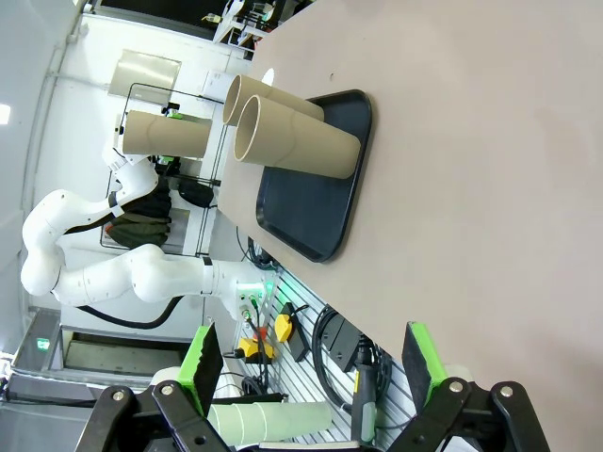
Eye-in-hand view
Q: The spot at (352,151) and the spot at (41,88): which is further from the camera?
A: The spot at (41,88), it's more distant.
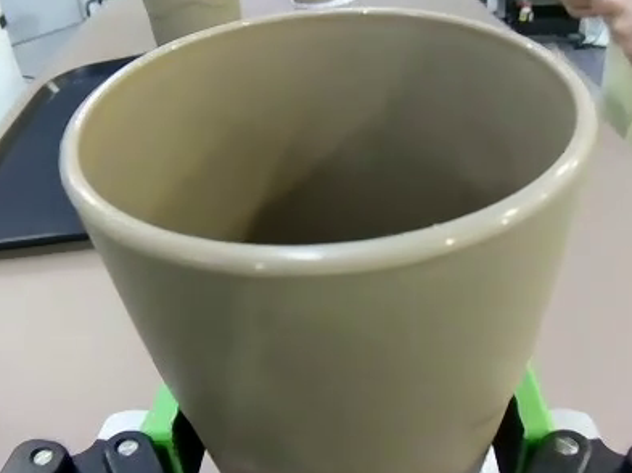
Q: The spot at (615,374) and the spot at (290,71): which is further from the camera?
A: The spot at (615,374), it's more distant.
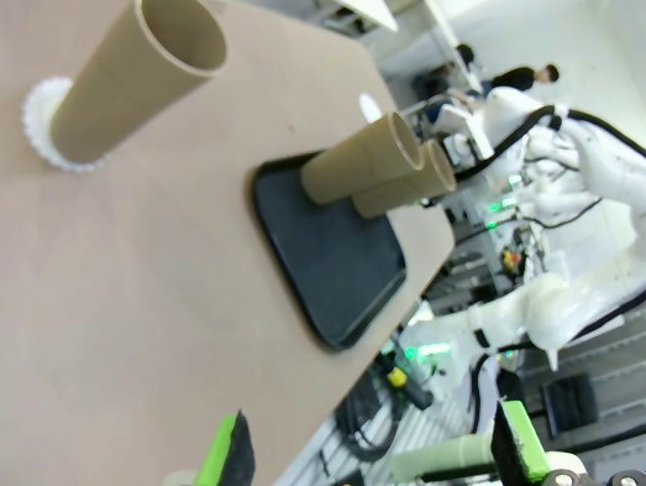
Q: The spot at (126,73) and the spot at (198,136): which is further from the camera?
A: The spot at (198,136), it's more distant.
